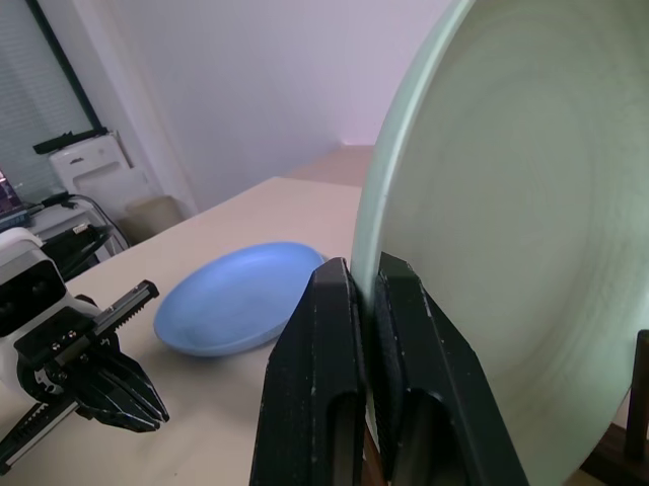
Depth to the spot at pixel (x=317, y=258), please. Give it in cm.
45.5 cm
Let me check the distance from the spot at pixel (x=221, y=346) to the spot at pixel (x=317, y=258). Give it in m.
0.151 m
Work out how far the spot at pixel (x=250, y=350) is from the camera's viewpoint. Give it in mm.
365 mm
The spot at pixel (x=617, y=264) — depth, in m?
0.176 m
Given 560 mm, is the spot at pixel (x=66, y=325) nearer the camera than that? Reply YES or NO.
YES
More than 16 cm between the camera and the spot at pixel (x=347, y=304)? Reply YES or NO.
NO
